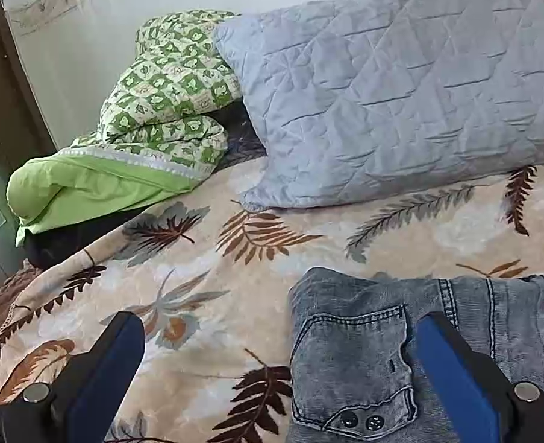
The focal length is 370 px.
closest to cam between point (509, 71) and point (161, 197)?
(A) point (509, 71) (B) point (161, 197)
(A) point (509, 71)
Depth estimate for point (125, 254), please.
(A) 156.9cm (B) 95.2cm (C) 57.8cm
(C) 57.8cm
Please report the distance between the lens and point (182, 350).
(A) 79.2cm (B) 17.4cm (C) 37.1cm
(C) 37.1cm
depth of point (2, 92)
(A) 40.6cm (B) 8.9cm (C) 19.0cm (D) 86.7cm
(D) 86.7cm
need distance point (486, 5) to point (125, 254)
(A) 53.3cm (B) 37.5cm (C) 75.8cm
(C) 75.8cm
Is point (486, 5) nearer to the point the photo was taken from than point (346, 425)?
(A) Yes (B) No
(B) No
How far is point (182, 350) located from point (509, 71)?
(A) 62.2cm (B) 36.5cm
(A) 62.2cm
